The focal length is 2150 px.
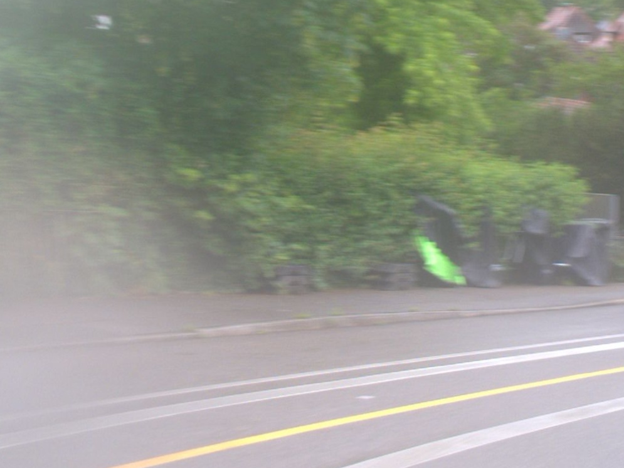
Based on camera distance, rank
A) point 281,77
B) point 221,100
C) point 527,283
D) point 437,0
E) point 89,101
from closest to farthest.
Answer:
point 89,101 < point 221,100 < point 281,77 < point 527,283 < point 437,0

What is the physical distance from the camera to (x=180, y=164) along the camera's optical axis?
2284 cm

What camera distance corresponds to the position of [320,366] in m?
15.8

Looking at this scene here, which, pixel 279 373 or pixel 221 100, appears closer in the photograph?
pixel 279 373

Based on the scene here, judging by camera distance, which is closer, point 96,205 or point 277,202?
point 96,205

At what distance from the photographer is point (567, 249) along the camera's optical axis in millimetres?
31281

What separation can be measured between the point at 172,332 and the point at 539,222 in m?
13.7

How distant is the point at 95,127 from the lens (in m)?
21.2

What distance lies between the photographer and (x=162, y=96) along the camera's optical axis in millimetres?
22232

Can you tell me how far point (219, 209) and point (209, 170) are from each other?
596 millimetres

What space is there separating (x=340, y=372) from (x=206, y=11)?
303 inches

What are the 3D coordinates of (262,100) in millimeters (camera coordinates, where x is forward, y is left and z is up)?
(23860, 548, 1472)

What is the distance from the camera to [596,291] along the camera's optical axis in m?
28.7

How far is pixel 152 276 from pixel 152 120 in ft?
5.30

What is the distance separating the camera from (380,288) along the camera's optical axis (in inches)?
1019

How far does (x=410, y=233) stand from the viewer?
90.2 feet

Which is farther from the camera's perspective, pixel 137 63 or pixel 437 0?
pixel 437 0

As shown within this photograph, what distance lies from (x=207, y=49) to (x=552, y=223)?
10265mm

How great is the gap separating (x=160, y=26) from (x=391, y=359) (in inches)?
266

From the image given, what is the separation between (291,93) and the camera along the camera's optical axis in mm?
23930

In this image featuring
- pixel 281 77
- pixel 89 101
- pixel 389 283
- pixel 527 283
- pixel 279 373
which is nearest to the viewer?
pixel 279 373

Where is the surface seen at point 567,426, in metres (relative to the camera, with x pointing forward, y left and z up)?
(12.62, -1.49, -1.12)

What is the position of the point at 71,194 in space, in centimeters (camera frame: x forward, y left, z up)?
(2111, 237, 39)
